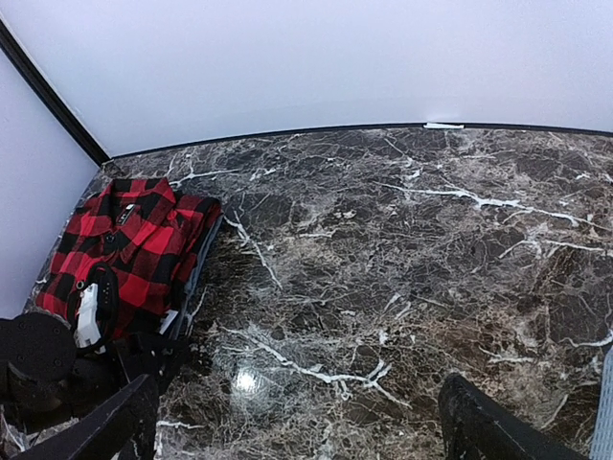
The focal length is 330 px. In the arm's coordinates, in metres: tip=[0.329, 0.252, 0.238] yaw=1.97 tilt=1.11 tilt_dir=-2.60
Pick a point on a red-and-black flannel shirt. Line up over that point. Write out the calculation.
Red-and-black flannel shirt: at (139, 227)
Where the gripper would land: (364, 425)
Gap right in the image ~ -0.256 m
Gap up in the image ~ 0.226 m
Image right, in the arm's axes = (cos(yaw), sin(yaw)) = (cos(1.97), sin(1.97)) = (-0.389, 0.921)
Image up, in the arm's axes = (-sin(yaw), cos(yaw)) = (-0.921, -0.389)
Move = gap right * image right + gap up * image up = -0.256 * (-0.389, 0.921) + 0.226 * (-0.921, -0.389) = (-0.109, -0.324) m
Goal = tip + move = (0.329, 0.252) + (-0.109, -0.324) = (0.220, -0.072) m
Distance to move = sqrt((-0.109)**2 + (-0.324)**2) = 0.342 m
Lined up to begin with (within 0.02 m)? 0.342 >= 0.02, so no
